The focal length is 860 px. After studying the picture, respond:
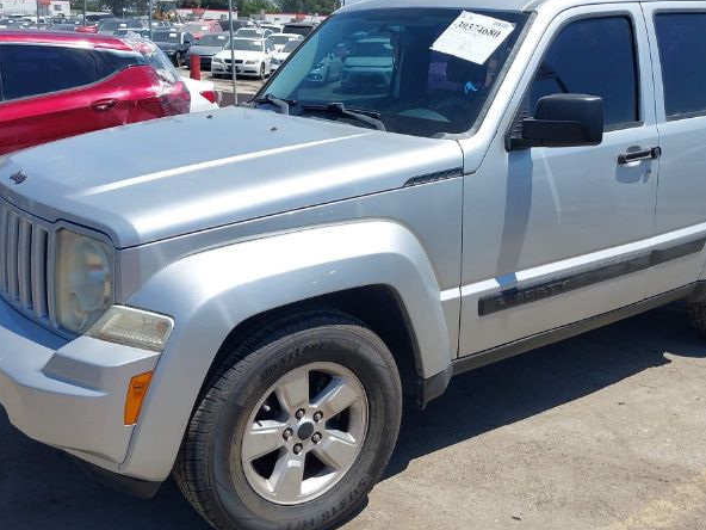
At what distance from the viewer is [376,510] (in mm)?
3448

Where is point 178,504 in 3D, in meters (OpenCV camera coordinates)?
(-0.70, 0.96, 3.52)

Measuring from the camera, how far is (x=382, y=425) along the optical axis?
3.27 m

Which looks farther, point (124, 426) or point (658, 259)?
point (658, 259)

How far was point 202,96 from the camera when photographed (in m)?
8.84

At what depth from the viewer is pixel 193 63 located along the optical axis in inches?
659

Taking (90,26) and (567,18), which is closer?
(567,18)

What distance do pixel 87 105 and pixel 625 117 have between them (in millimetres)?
5052

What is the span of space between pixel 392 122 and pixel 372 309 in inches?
33.2

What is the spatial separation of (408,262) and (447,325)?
0.39 metres

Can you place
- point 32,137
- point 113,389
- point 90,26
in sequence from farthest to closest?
point 90,26, point 32,137, point 113,389

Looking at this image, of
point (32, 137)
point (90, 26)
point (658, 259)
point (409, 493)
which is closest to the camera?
point (409, 493)

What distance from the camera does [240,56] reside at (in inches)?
987

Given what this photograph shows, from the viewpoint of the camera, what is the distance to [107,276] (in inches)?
109

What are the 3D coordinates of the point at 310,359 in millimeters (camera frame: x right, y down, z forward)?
(-146, 329, 2999)

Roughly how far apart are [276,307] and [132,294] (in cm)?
46

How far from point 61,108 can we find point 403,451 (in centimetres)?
489

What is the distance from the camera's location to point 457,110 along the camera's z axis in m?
3.55

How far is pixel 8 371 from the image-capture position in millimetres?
2848

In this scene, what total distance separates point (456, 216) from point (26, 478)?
2.08 meters

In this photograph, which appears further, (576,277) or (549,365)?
(549,365)

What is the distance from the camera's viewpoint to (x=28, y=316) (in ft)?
10.2

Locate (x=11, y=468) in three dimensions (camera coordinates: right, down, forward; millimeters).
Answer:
(-1446, 860, 3730)
